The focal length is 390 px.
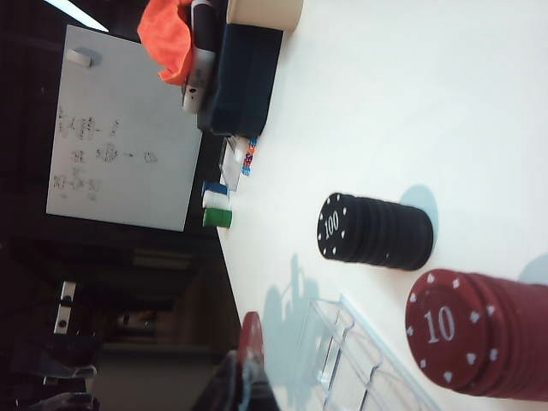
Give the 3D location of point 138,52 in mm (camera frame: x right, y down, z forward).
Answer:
(-805, -869, 2242)

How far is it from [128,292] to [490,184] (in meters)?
3.75

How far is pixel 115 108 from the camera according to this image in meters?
2.30

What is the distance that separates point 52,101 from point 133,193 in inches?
27.61

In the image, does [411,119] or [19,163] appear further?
[19,163]

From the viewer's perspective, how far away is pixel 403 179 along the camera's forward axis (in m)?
0.25

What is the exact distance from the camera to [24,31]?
2.21 m

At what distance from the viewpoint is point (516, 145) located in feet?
0.57

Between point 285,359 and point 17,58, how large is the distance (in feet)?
8.47

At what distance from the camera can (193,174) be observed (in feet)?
8.13

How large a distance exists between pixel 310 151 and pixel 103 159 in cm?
225.6

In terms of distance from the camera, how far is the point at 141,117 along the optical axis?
234.1 cm

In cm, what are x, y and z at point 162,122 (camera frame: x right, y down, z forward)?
(-70.6, -49.8, 236.3)

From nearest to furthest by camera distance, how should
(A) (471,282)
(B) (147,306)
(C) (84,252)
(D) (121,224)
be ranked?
(A) (471,282), (D) (121,224), (C) (84,252), (B) (147,306)

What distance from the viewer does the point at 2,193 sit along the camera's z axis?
242.9 cm

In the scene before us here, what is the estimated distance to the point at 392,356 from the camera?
23.4cm

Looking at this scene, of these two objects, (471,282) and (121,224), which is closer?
(471,282)

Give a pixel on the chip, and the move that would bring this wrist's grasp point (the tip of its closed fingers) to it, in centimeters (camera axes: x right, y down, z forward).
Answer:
(250, 340), offset (0.1, 0.0, 1.1)
